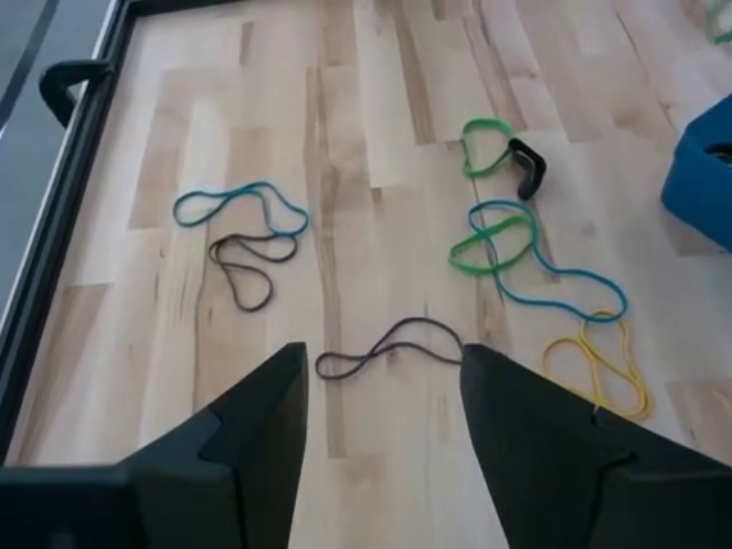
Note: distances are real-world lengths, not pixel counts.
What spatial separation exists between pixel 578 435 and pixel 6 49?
9.956 feet

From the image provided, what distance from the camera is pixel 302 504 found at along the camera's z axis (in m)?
0.303

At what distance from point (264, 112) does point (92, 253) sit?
0.701 feet

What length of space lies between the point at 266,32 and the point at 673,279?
0.482 metres

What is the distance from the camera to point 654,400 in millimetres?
319

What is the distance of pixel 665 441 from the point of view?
6.6 centimetres

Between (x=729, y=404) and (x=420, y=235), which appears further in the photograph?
(x=420, y=235)

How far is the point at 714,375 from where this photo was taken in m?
0.324

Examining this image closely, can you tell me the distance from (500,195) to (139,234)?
0.312 metres

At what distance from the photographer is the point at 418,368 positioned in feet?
1.123

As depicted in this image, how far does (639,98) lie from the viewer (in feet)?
1.503

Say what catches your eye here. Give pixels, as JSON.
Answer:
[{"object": "dark band", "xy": [386, 343]}]

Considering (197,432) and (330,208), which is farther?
(330,208)

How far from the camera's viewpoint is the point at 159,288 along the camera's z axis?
1.292 feet

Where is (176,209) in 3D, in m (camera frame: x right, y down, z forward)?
(-0.171, -0.058, 0.436)

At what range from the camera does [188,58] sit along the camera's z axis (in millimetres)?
553

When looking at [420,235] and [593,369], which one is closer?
[593,369]

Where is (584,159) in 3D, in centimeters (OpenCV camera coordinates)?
(18.4, -9.7, 42.6)
